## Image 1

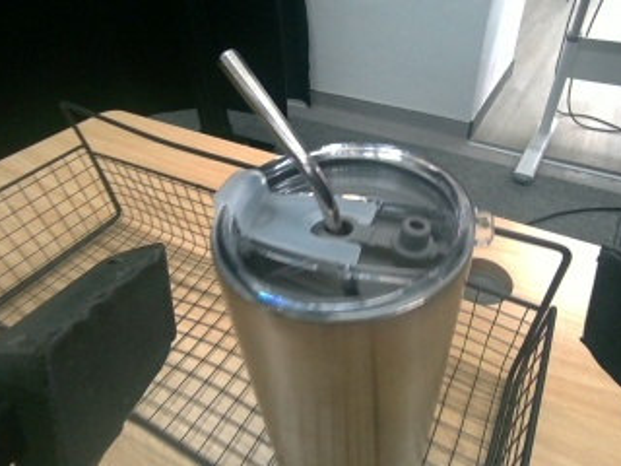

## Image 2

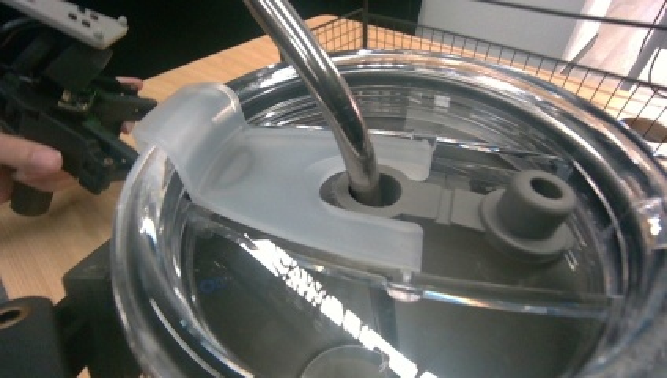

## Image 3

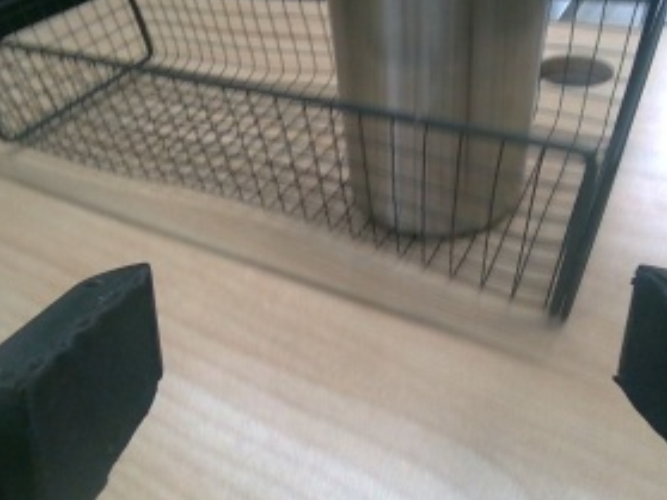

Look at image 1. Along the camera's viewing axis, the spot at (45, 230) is 16.2 in out.
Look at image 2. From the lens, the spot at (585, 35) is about 69.0 in away.
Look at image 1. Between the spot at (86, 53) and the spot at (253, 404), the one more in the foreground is the spot at (253, 404).
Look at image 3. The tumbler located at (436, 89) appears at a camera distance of 7.8 in.
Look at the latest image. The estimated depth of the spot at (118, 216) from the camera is 11.6 in.
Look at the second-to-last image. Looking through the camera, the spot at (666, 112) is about 14.8 in away.
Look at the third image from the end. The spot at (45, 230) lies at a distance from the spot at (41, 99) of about 33.7 in.
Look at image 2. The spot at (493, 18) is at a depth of 65.4 in.
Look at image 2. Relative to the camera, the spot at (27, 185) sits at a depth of 10.2 in.
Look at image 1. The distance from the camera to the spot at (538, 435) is 9.2 in.
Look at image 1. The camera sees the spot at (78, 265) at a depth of 14.7 in.
